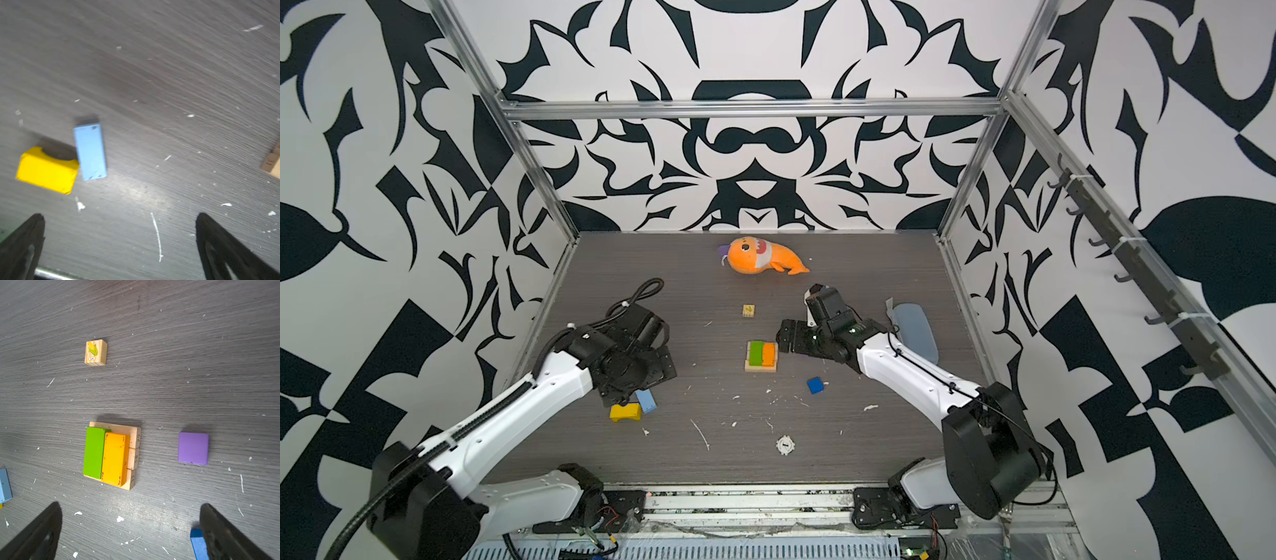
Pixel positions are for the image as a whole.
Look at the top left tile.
The light-blue brick near column 90, row 151 is positioned to the gripper's left.
To reach the yellow brick near column 47, row 169, the hand has to go left.
The fingertips would draw level with the yellow brick near column 47, row 169 after a forward move of 7.1 cm.
